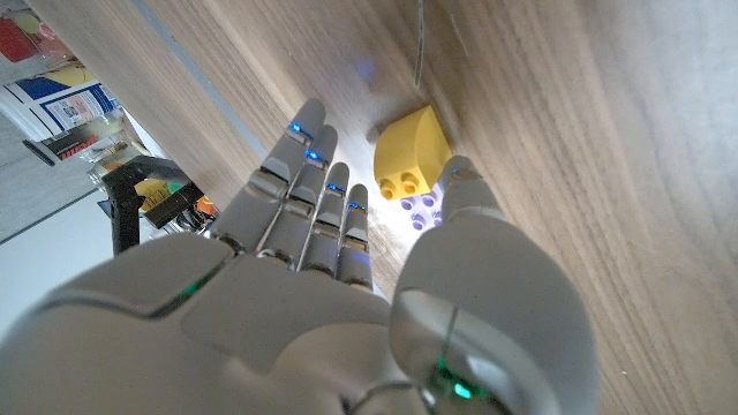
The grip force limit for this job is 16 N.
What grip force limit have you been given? 16 N
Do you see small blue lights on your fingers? Yes, there are small blue lights glowing on my fingers.
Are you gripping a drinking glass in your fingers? No, no glass there
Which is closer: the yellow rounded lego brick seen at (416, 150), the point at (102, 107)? the yellow rounded lego brick seen at (416, 150)
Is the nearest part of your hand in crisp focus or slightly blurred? Slightly blurred
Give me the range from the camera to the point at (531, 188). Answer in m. ~0.146 metres
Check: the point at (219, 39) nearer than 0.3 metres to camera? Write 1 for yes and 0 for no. 1
